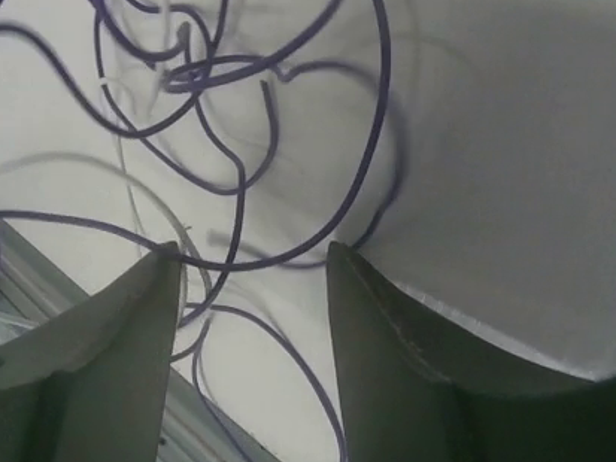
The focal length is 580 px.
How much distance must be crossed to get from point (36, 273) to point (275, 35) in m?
0.267

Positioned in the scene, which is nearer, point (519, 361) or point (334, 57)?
point (519, 361)

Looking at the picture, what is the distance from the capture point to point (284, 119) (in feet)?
0.493

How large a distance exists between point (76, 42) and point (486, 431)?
0.197 metres

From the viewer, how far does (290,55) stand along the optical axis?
5.48 inches

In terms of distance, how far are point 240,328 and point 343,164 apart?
0.290ft

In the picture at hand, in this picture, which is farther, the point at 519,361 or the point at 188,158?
the point at 188,158

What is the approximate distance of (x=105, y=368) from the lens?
0.080 meters

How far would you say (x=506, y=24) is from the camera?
0.345 feet

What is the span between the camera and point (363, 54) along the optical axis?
0.126 metres

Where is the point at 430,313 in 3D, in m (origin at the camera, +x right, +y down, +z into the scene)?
(0.020, 0.014, 0.101)

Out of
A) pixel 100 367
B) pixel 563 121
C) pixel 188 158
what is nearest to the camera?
pixel 100 367

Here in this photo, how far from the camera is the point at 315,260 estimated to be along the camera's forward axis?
166 millimetres

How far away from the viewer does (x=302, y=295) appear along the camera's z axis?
0.177m

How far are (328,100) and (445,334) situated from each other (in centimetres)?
6.8

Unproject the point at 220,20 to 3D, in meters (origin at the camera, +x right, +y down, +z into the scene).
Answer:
(-0.023, -0.055, 0.148)

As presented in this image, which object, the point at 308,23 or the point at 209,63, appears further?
the point at 209,63

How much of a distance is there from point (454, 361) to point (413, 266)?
65mm

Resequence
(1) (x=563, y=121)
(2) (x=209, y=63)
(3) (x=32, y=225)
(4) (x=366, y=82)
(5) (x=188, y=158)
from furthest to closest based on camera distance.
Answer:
1. (3) (x=32, y=225)
2. (5) (x=188, y=158)
3. (2) (x=209, y=63)
4. (4) (x=366, y=82)
5. (1) (x=563, y=121)

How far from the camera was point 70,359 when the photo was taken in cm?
7.5

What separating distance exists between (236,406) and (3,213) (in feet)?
0.611

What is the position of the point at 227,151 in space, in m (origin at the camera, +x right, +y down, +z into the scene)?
(-0.024, -0.024, 0.170)

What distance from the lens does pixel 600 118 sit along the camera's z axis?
0.336 ft
